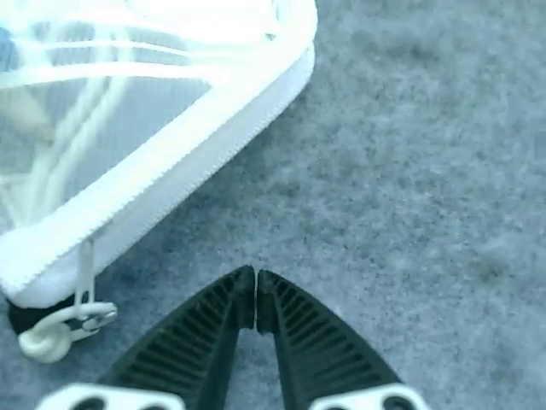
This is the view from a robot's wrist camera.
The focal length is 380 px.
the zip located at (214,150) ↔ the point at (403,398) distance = 8 centimeters.
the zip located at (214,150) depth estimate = 12 centimeters.
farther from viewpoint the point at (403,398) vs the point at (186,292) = The point at (186,292).
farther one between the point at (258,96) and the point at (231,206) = The point at (231,206).
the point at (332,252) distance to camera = 14 centimeters.
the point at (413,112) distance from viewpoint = 14 centimeters.
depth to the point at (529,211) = 14 centimeters.
